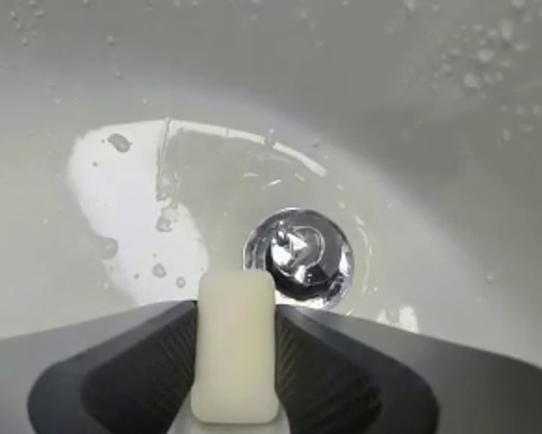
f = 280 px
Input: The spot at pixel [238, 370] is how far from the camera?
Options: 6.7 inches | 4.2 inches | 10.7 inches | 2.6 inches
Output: 4.2 inches
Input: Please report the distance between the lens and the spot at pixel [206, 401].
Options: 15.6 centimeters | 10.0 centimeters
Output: 10.0 centimeters
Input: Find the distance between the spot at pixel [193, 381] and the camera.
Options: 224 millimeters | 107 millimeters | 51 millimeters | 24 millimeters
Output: 107 millimeters
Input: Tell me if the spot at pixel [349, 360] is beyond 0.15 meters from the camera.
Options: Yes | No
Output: No
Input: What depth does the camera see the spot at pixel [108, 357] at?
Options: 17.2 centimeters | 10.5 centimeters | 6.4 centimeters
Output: 6.4 centimeters
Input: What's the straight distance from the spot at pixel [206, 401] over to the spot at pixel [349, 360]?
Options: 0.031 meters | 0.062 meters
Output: 0.062 meters
